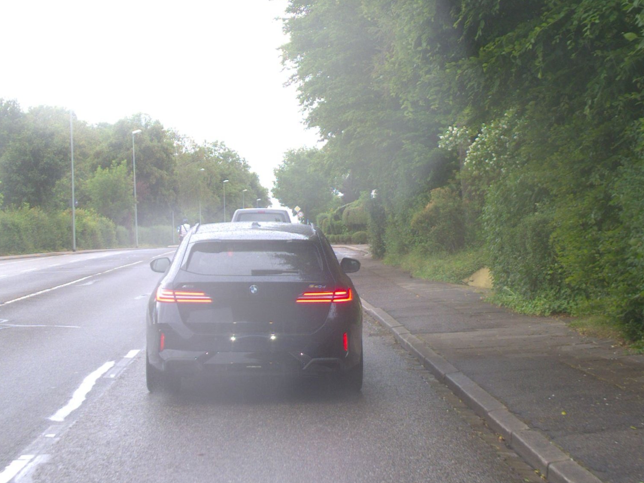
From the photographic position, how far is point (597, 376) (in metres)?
13.2

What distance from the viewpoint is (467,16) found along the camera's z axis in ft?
46.1

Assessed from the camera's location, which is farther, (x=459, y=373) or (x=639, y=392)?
(x=459, y=373)

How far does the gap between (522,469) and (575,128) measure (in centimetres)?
660

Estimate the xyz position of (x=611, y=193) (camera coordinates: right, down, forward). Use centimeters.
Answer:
(285, -47, 1455)

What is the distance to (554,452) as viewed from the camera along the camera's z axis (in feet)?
29.9

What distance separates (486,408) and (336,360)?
4.16 ft

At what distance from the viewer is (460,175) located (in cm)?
3731

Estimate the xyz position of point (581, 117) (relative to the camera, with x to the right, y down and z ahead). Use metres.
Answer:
(2.60, -1.24, 14.79)

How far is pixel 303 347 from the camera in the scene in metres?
11.6

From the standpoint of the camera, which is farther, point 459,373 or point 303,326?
point 459,373

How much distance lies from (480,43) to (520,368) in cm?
343

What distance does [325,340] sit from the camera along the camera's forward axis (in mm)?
11745

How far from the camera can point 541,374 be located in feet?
44.2

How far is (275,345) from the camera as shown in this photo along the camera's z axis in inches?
458

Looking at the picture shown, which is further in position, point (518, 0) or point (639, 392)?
point (518, 0)

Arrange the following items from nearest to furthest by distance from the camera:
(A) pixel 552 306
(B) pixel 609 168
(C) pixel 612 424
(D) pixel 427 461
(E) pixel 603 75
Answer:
1. (D) pixel 427 461
2. (C) pixel 612 424
3. (E) pixel 603 75
4. (B) pixel 609 168
5. (A) pixel 552 306

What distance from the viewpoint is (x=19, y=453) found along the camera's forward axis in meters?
9.66

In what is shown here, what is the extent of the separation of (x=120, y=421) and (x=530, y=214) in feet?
42.3

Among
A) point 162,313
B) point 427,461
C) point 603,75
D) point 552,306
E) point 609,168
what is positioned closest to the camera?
point 427,461

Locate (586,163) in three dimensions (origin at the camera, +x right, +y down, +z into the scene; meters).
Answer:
(2.70, -0.79, 15.07)

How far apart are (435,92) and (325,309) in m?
6.07

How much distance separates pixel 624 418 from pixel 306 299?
2724 millimetres
